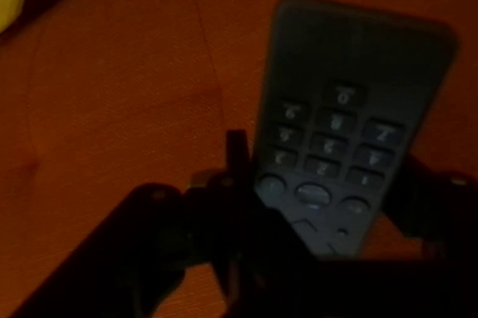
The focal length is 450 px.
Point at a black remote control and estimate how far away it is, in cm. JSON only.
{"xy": [359, 60], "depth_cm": 11.6}
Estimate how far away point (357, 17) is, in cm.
11.0
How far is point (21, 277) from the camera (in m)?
0.348
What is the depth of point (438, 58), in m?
0.111
